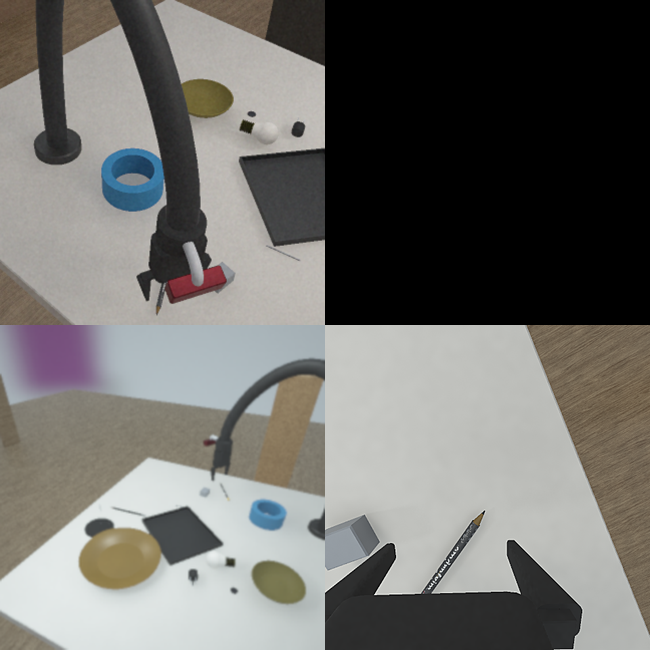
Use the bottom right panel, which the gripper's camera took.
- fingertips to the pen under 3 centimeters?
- No
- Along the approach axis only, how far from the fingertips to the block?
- 1.9 centimeters or so.
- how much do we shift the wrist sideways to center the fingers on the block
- 8.2 centimeters left, approximately.
